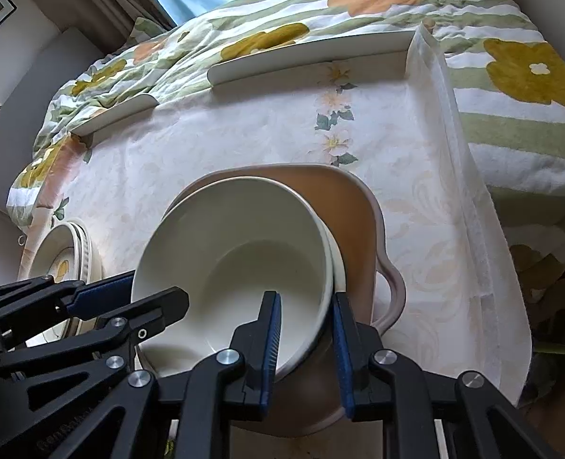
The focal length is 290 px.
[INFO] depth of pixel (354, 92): 25.8 centimetres.
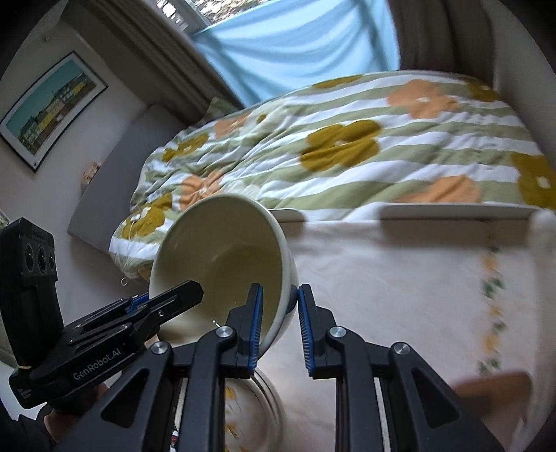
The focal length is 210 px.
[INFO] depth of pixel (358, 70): 93.7 centimetres.
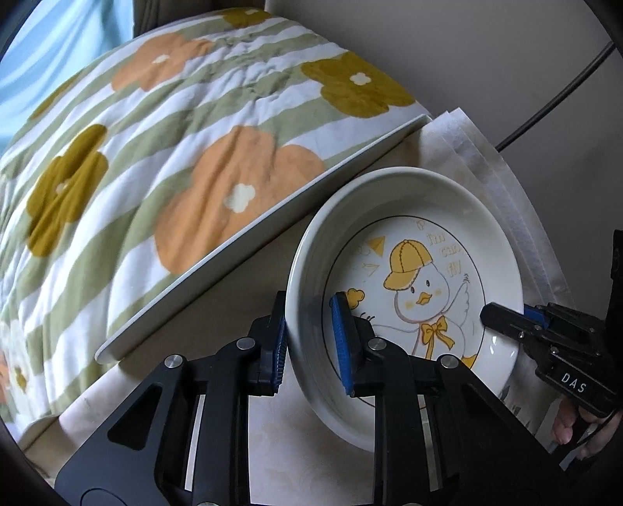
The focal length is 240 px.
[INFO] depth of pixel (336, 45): 55.4 centimetres.
